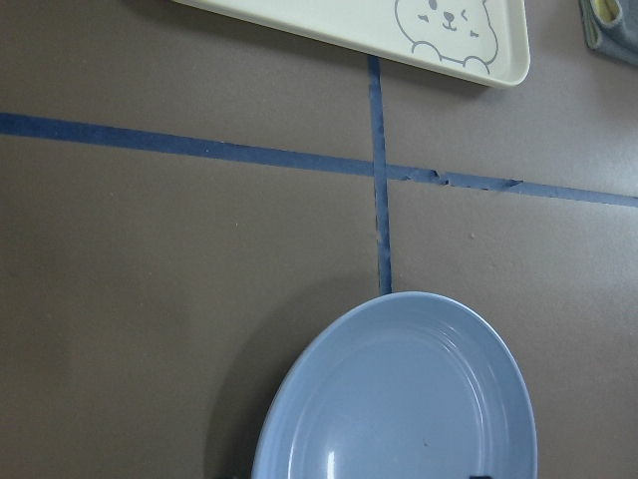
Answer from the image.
**Question:** If I'm looking through this camera, how far away is point (165,104), in centimetres? A rough figure will do. Reply in plain English.
**Answer:** Measured from the camera, point (165,104) is 24 cm away.

**Question:** What is the distance between the camera and point (610,49), in centimetres? A rough figure will do. Reply in plain English.
**Answer:** The z-distance from the camera to point (610,49) is 45 cm.

**Question:** Estimate how far point (367,434) lies from point (59,248) in the physical scene. Use centimetres. A rough figure will do. Reply in plain English.
**Answer:** Between point (59,248) and point (367,434), the distance is 19 cm.

**Question:** Of point (110,292) and point (367,434), is the latter farther from the camera?
**Answer:** Yes.

**Question:** Depth to point (59,248), please. Use centimetres. A rough figure will do. Reply in plain English.
**Answer:** From the viewpoint of this photo, point (59,248) is 21 cm away.

